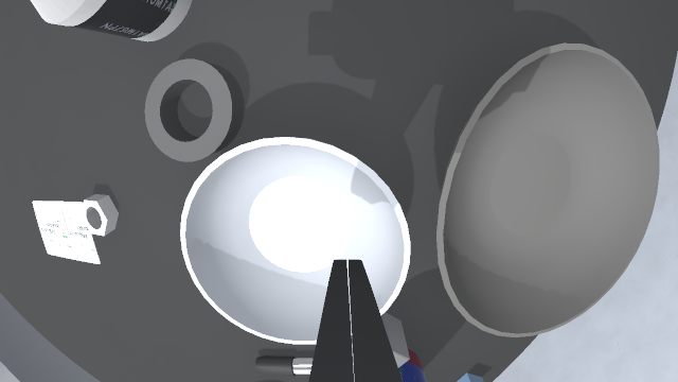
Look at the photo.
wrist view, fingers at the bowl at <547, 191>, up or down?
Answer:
up
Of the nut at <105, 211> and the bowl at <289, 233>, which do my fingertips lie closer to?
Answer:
the bowl
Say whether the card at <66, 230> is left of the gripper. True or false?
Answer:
true
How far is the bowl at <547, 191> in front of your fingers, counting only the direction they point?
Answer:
41 mm
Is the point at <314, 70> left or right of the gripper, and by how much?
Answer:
left by 16 mm
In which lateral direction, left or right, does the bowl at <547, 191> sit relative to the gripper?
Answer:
right
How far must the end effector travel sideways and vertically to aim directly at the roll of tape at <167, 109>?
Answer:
left by 97 mm and up by 67 mm
